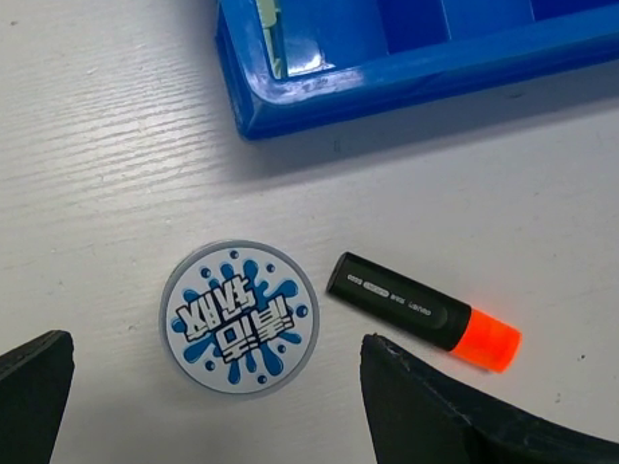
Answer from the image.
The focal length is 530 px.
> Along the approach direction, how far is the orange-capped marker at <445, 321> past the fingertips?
7.7 centimetres
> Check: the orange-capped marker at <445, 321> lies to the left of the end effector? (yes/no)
no
